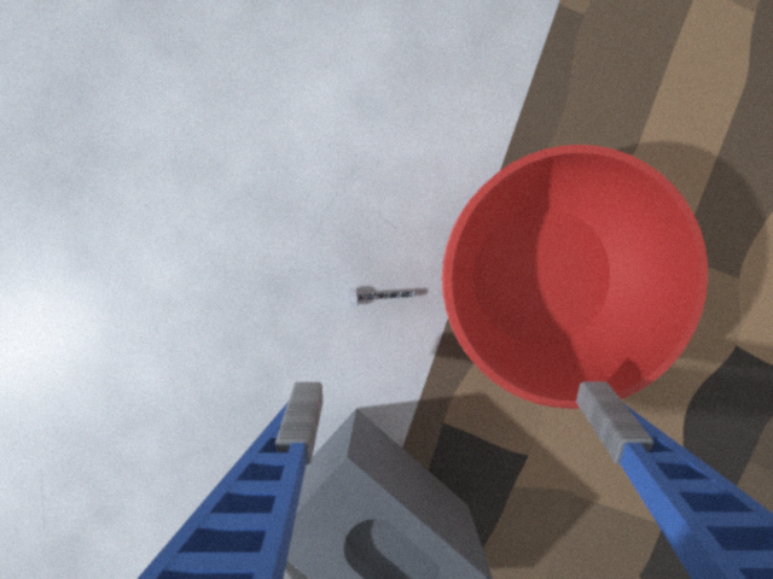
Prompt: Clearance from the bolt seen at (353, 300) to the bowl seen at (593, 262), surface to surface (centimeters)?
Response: around 1.7 centimetres

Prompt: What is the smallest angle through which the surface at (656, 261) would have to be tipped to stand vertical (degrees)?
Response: around 24 degrees

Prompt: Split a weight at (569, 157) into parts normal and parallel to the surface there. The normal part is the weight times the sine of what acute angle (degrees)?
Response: around 6 degrees

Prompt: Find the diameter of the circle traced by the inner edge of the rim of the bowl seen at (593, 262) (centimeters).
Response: around 7.9 centimetres

